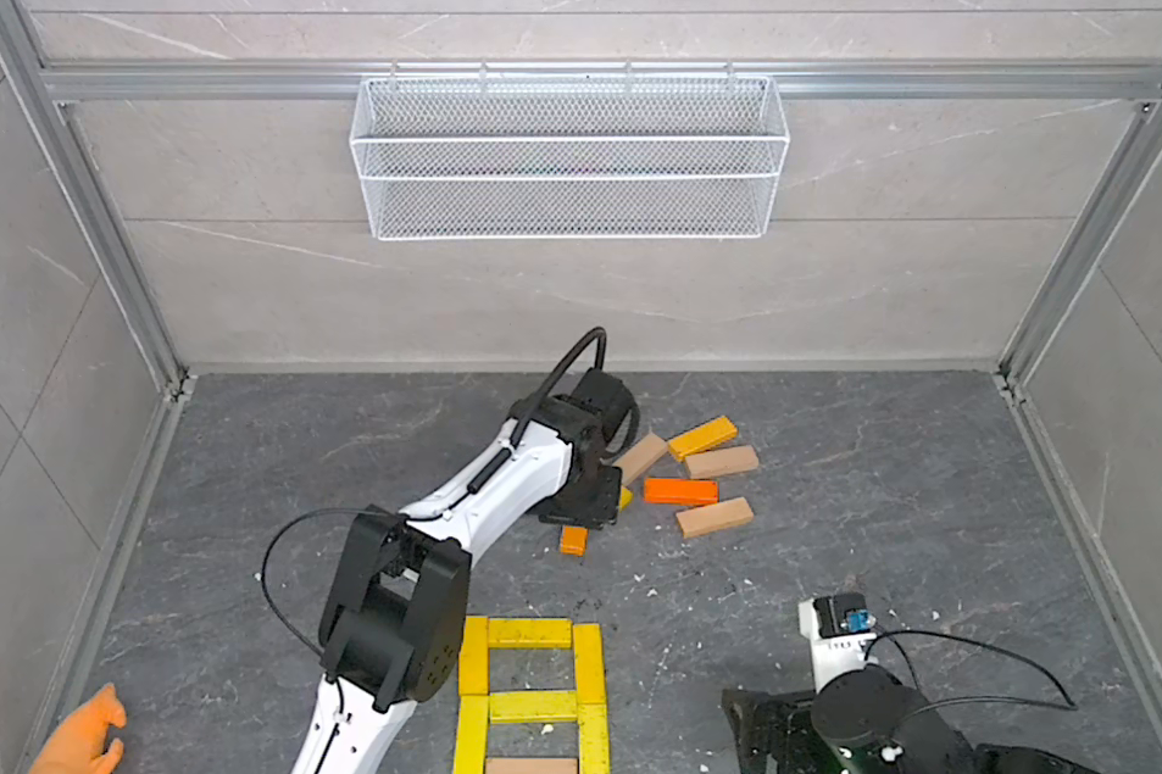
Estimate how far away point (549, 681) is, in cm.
94.2
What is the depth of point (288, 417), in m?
1.178
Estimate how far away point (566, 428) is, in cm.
78.6
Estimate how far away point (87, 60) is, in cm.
92.8
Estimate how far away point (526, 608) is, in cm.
99.8
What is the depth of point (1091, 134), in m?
1.006
